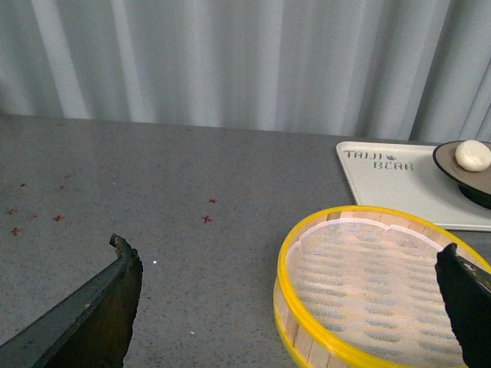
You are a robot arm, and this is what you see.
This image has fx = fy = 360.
Only counting the approach direction, the yellow-rimmed bamboo steamer basket at (364, 325) is forward of the fingertip plane by 149 mm.
The yellow-rimmed bamboo steamer basket at (364, 325) is positioned to the gripper's right.
According to the wrist camera, the yellow-rimmed bamboo steamer basket at (364, 325) sits relative to the claw's center line at 213 mm down.
